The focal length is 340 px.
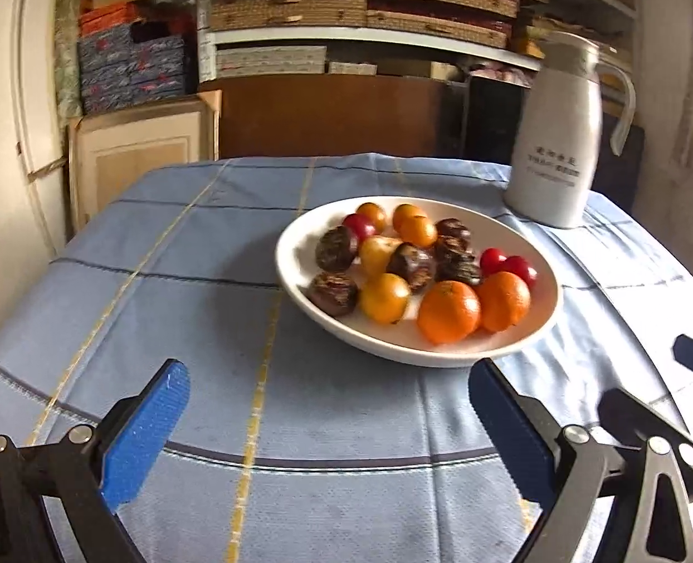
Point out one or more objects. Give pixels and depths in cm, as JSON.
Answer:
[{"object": "white bowl", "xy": [545, 313], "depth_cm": 23.6}, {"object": "white thermos jug", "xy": [559, 139], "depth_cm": 38.7}]

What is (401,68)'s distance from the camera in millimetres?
1072

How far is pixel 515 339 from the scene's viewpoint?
0.741ft

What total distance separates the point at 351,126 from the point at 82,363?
110.4cm

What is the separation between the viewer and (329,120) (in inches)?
42.79

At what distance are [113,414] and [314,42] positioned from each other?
128.4cm

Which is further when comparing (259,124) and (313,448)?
(259,124)

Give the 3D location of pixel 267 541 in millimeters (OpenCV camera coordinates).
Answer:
(-37, 132, 133)

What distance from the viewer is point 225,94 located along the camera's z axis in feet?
3.31

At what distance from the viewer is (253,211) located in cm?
42.2

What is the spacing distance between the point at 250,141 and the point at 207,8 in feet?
1.76

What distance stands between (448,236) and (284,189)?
0.26 metres

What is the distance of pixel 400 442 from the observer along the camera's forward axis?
0.615 feet

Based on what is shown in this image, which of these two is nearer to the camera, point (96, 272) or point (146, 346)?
point (146, 346)

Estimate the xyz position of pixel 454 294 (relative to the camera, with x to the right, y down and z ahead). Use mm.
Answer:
(72, 9, 222)

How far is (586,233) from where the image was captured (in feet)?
1.45

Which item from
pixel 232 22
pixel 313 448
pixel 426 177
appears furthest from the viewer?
pixel 232 22

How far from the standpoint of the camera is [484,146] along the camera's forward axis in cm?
108.8
